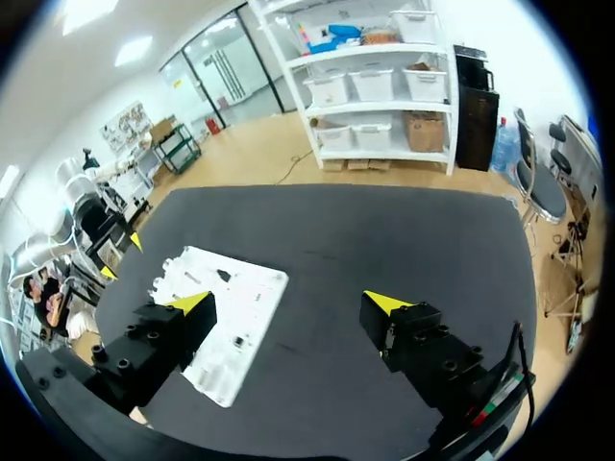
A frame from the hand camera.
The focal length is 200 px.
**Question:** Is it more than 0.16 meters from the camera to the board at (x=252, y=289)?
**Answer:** Yes.

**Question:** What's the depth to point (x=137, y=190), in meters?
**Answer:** Around 2.905 meters.

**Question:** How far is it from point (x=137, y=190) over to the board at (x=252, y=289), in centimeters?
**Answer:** Around 392.6 centimeters.

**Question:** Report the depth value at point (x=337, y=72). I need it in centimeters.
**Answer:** Around 110.7 centimeters.

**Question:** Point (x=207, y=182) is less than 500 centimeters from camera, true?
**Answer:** Yes.

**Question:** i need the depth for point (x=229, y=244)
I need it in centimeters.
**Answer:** Around 43.4 centimeters.

